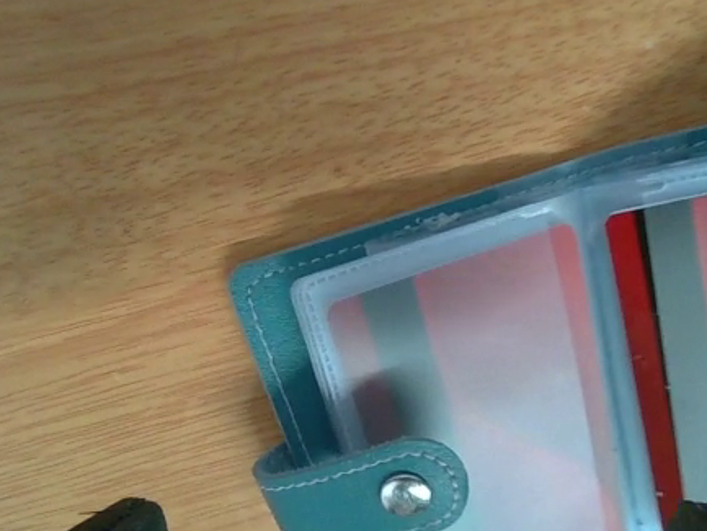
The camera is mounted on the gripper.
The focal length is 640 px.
Where along the depth axis is the dull teal-blue folding card holder seen at 449,415, counting from the camera, in mm?
129 mm
Tell which is farther away: pixel 389,463 or pixel 75,361.
pixel 75,361
From this vantage point, how far off is pixel 103,15, in mm?
123 mm
How far from the camera would you say pixel 306,36 is, in mm?
127 mm
Check: pixel 665,290 nearer than 66 mm to camera? True or false?
false
